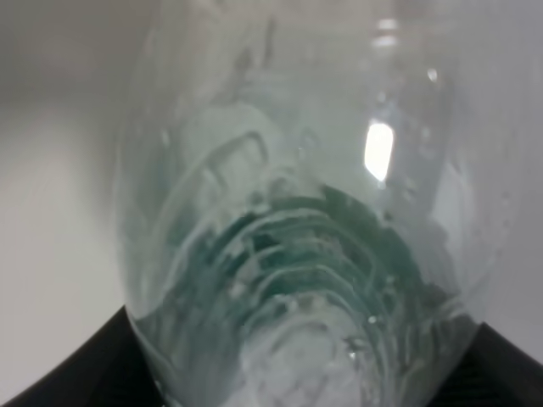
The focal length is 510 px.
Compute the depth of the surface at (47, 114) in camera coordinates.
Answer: Looks like 0.186 meters.
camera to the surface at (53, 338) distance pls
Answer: It's about 0.194 meters away.
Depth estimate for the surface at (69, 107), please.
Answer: Depth: 0.192 meters.
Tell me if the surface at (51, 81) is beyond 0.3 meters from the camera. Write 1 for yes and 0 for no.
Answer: 0
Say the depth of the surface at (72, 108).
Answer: Estimated at 0.193 meters.
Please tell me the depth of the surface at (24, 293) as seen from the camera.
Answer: About 0.185 meters.
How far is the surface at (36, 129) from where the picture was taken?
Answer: Somewhere near 0.183 meters.
